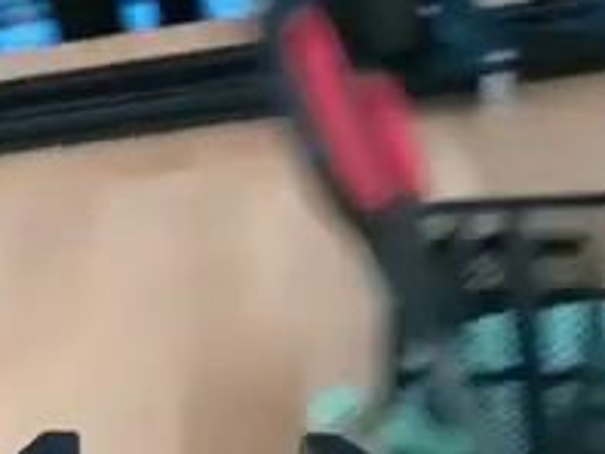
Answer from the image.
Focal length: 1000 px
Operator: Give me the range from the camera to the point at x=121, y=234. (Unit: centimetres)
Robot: Roughly 50.6 centimetres
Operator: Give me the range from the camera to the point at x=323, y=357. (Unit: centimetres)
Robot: Roughly 41.3 centimetres
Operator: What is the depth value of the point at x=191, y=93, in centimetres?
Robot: Roughly 60.4 centimetres
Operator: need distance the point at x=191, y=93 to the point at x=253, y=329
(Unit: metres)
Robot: Roughly 0.219 metres
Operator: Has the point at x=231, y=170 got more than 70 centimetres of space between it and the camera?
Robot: No
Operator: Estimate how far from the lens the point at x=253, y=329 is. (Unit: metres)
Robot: Roughly 0.430 metres
